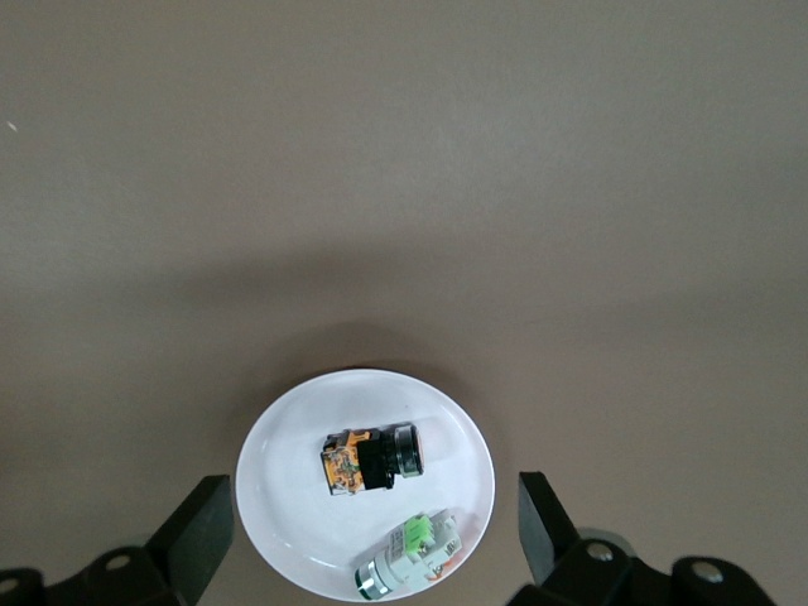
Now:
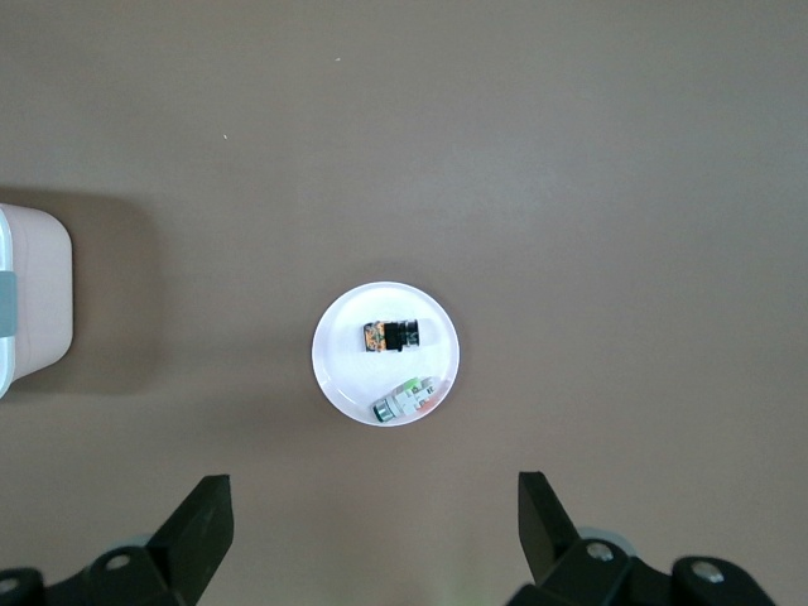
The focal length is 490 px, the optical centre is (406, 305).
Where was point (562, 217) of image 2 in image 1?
[660, 217]
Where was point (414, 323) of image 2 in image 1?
[410, 432]
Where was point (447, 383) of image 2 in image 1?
[478, 520]
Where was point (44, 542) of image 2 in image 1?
out of view
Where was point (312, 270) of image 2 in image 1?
[219, 356]
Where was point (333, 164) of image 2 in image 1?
[229, 160]
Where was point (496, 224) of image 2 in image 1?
[542, 240]
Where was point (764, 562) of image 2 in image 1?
out of view
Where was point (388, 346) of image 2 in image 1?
[367, 483]
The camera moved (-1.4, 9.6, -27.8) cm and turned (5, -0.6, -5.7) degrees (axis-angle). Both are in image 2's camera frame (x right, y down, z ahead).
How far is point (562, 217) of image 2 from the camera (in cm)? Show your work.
In image 1: (660, 217)
Lens distortion: small
Corrected for the turn = (660, 217) rotated by (-5, 0.6, 5.7) degrees = (669, 286)
Disparity in x = 669 − 562 = 107 px
Pixels from centre = 669 − 406 = 263 px
Depth = (focal length × move right − pixels from centre × move ahead) ÷ disparity = (490 × (-1.4) − 263 × (-27.8)) ÷ 107 = (-686 − (-7311.4)) ÷ 107 = 6625.4 ÷ 107 = 61.9 cm
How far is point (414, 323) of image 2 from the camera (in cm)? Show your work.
In image 1: (410, 432)
Lens distortion: small
Corrected for the turn = (410, 432) rotated by (-5, 0.6, 5.7) degrees = (400, 479)
Disparity in y = 479 − 323 = 156 px
Pixels from centre = 479 − 305 = 174 px
Depth = (focal length × move down − pixels from centre × move ahead) ÷ disparity = (490 × 9.6 − 174 × (-27.8)) ÷ 156 = (4704 − (-4837.2)) ÷ 156 = 9541.2 ÷ 156 = 61.2 cm
